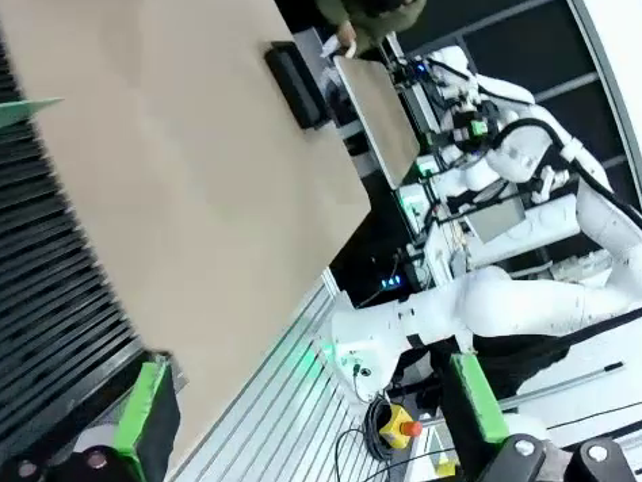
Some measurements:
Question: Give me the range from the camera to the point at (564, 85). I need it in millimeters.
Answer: 4266 mm or so.

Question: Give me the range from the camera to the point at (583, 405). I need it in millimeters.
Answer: 3127 mm or so.

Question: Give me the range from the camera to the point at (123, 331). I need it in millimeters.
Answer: 352 mm or so.

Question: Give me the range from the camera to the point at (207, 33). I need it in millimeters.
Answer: 695 mm or so.

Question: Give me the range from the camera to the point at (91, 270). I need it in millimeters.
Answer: 345 mm or so.

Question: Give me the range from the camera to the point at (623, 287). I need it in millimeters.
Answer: 888 mm or so.

